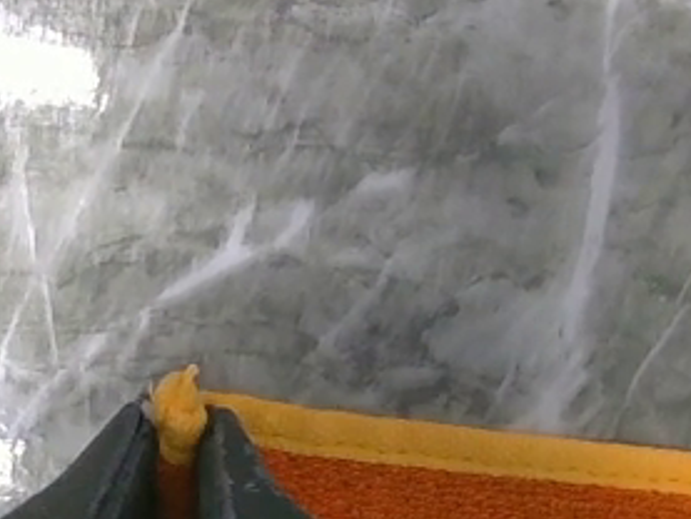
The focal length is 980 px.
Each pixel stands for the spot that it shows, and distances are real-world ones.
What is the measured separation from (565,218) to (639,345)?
0.024m

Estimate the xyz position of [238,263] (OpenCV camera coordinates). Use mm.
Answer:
(-16, 1, 148)

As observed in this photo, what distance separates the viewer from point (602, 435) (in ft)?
0.529

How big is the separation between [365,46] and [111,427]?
2.60 inches

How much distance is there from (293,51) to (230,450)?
6.0 cm

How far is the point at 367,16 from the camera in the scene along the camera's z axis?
5.72 inches

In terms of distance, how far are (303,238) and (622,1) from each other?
0.058 meters

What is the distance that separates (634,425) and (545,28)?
6.4 cm

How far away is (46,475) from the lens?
0.148 metres

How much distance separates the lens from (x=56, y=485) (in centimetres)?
10.3

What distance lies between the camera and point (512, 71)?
150 mm

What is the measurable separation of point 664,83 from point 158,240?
0.079 m

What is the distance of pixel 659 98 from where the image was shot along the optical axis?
0.154m

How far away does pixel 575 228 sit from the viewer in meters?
0.155

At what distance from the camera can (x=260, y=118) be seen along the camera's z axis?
14.5 cm

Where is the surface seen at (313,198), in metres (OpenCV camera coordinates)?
(-0.005, -0.009, 0.148)

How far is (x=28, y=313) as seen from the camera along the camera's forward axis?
0.471 ft

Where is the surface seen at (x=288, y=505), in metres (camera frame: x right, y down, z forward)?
(-0.006, 0.026, 0.101)
